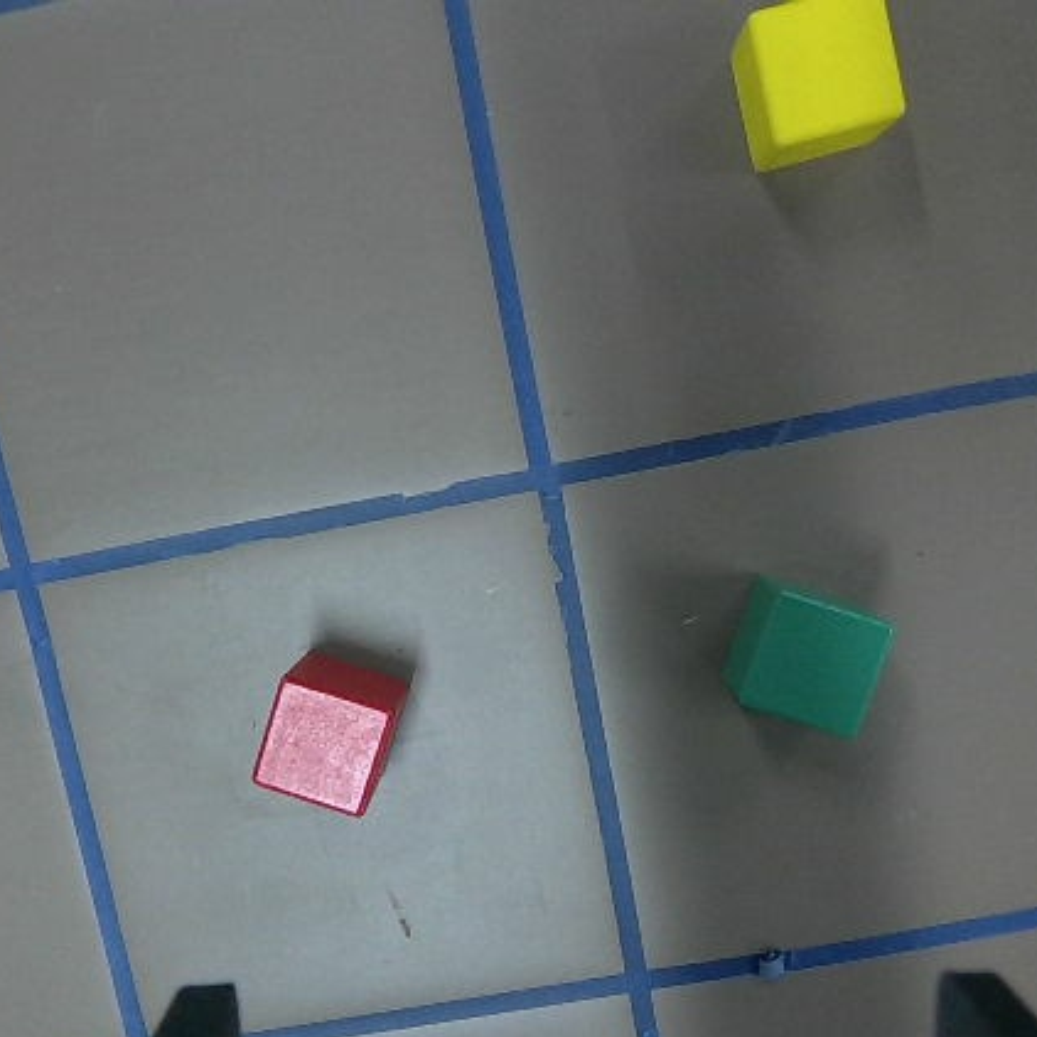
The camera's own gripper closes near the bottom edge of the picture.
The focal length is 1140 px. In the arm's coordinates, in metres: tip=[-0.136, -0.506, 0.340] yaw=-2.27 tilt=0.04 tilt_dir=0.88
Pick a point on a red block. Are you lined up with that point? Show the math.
Red block: at (332, 713)
Spot straight below the gripper: (557, 634)
Offset right in the image ≈ -0.091 m
Offset up in the image ≈ -0.023 m
Image right, in the arm's axes = (cos(yaw), sin(yaw)) = (cos(-2.27), sin(-2.27)) = (-0.644, -0.765)
Image up, in the arm's axes = (-sin(yaw), cos(yaw)) = (0.765, -0.644)
Move = offset right × image right + offset up × image up = -0.091 × (-0.644, -0.765) + (-0.023) × (0.765, -0.644) = (0.041, 0.084) m
Goal = tip + move = (-0.136, -0.506) + (0.041, 0.084) = (-0.095, -0.422) m
Length of the move = √(0.041² + 0.084²) = 0.093 m
Lined up (within 0.02 m)? 0.093 ≥ 0.02, so no
